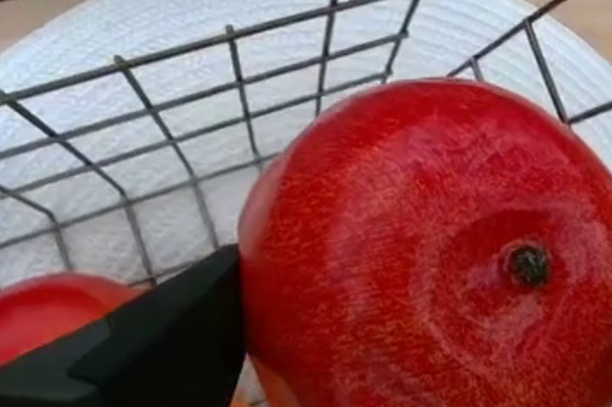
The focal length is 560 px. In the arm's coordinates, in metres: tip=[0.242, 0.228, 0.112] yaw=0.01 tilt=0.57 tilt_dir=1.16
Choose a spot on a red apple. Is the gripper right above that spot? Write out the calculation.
Red apple: pixel (440, 278)
Where the gripper would land: (433, 276)
Error right in the picture ≈ -0.009 m
Error up in the picture ≈ 0.000 m
Picture right, in the arm's axes = (cos(yaw), sin(yaw)) = (cos(0.01), sin(0.01)) = (1.000, 0.010)
Picture up, in the arm's axes = (-sin(yaw), cos(yaw)) = (-0.010, 1.000)
Move = error right × picture right + error up × picture up = -0.009 × (1.000, 0.010) + 0.000 × (-0.010, 1.000) = (-0.009, 0.000) m
Goal = tip + move = (0.242, 0.228) + (-0.009, 0.000) = (0.233, 0.228) m
Length of the move = √((-0.009)² + 0.000²) = 0.009 m
Lined up (within 0.02 m)? 0.009 < 0.02, so yes
